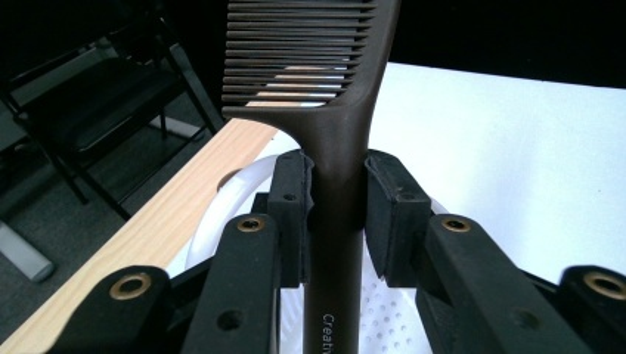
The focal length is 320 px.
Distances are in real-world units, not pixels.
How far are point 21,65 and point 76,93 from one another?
11.98 inches

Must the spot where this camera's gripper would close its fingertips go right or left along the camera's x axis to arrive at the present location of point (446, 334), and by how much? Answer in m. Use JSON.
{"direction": "right", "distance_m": 0.018}

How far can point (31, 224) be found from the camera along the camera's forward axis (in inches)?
49.84

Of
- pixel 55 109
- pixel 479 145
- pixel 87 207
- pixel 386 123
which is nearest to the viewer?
pixel 479 145

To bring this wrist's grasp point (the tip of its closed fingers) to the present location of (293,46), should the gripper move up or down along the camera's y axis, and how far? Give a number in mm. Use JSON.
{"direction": "up", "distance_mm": 43}

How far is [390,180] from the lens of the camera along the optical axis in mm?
88

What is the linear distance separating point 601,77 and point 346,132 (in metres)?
0.60

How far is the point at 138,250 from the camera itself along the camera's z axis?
12.19 inches

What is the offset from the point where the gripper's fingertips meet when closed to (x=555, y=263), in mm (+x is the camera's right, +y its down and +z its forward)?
(163, 60, 115)

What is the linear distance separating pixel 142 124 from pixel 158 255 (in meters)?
0.81

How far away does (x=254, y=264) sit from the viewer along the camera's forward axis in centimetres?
6.2

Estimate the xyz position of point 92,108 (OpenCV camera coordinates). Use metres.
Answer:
(-0.632, -0.197, 0.910)

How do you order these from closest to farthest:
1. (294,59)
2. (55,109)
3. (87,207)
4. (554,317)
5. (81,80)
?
1. (554,317)
2. (294,59)
3. (55,109)
4. (81,80)
5. (87,207)

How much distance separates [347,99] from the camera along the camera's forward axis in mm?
97

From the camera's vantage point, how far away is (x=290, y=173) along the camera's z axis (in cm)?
9.1

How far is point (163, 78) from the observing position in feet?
3.32

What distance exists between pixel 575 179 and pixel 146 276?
0.33 meters

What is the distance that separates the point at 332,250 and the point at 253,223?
34 mm

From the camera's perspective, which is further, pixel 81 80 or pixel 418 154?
pixel 81 80

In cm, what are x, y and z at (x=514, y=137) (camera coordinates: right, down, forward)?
(19.8, -3.9, 31.4)

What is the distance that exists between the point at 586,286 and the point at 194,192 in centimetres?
34.4

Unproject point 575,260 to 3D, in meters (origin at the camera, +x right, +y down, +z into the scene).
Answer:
(0.186, 0.059, 0.226)

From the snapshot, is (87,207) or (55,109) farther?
(87,207)

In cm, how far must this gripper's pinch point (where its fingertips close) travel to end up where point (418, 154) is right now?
22.7

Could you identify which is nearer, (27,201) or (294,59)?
(294,59)

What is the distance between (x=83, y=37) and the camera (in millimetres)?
773

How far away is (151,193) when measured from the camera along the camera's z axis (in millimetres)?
1270
